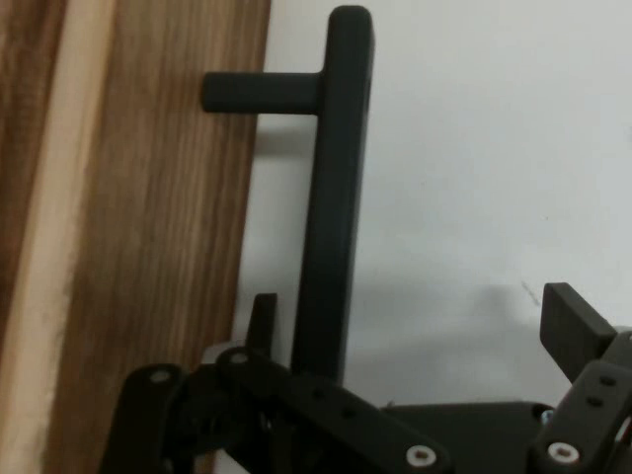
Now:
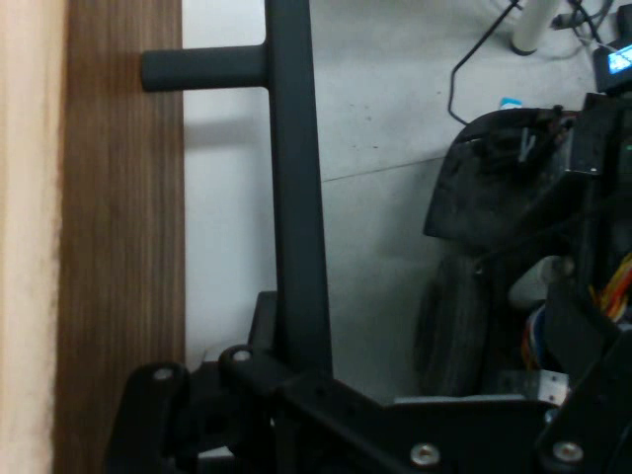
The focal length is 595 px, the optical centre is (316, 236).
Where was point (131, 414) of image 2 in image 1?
on the gripper
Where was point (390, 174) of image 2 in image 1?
out of view
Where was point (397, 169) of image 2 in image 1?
out of view
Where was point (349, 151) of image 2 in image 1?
out of view
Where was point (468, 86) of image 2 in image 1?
out of view
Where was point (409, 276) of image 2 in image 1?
out of view
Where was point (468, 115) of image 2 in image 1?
out of view
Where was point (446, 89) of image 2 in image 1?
out of view
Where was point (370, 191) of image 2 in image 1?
out of view
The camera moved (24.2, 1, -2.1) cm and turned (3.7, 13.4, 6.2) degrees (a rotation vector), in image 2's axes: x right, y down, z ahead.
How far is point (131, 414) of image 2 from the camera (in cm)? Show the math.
In image 1: it moves with the camera, so can't triangulate
Estimated depth ≈ 11.3 cm
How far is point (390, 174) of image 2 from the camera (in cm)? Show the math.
In image 1: out of view, so can't triangulate
Estimated depth ≈ 85.8 cm
